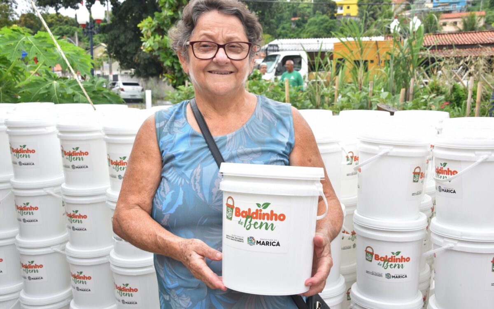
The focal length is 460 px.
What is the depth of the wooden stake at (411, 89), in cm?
584.4
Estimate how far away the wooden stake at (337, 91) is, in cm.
607.8
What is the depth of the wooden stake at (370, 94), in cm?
565.6
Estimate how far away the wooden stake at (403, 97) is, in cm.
551.2
